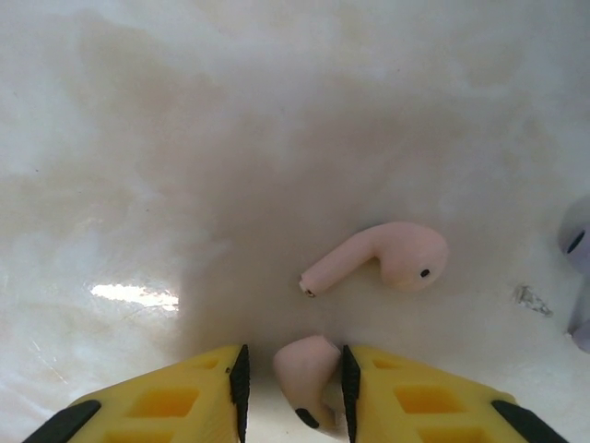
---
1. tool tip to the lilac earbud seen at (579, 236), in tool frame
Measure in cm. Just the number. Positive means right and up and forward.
(6.4, 3.5, 0.3)
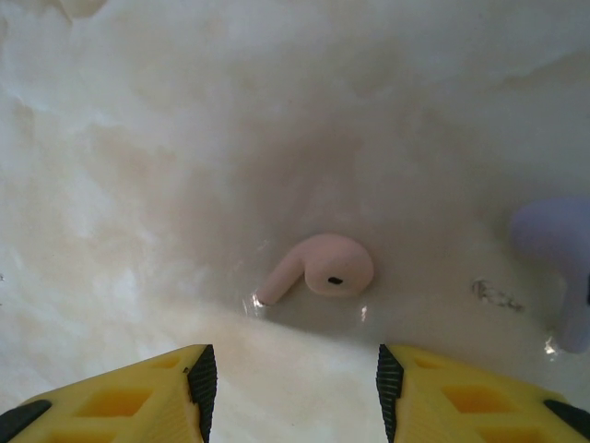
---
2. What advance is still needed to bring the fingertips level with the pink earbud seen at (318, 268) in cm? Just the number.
0.6
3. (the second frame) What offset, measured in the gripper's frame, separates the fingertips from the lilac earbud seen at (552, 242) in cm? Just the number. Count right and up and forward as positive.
(4.6, 4.1, -1.1)
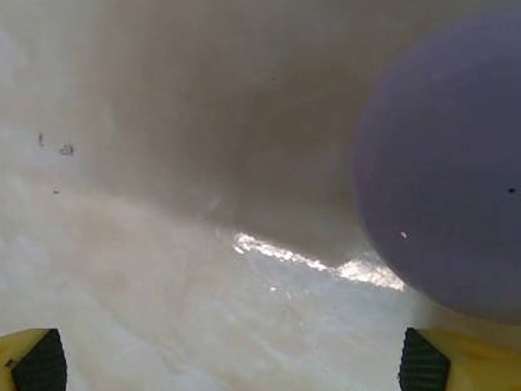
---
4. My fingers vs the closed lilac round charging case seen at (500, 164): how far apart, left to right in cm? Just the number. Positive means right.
4.6
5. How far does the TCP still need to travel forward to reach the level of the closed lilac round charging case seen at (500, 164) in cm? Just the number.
0.7
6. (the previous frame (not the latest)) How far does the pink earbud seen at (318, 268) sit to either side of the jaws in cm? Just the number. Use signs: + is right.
0.5
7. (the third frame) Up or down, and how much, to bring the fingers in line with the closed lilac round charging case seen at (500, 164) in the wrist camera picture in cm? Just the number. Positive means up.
3.6
